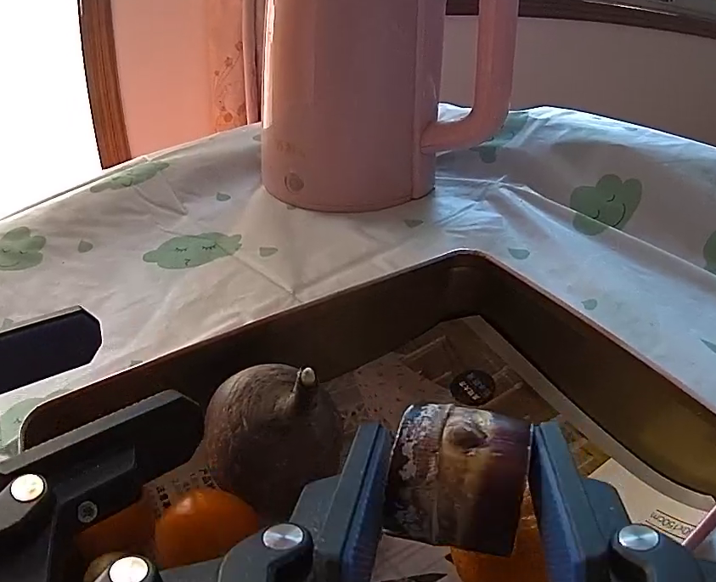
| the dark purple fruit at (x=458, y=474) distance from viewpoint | 10.0 cm |
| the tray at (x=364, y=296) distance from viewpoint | 20.6 cm |
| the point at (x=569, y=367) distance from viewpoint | 19.1 cm |
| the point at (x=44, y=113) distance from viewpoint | 87.5 cm |
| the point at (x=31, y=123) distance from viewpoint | 87.2 cm |
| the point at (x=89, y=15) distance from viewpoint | 80.1 cm |
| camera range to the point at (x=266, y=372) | 16.4 cm |
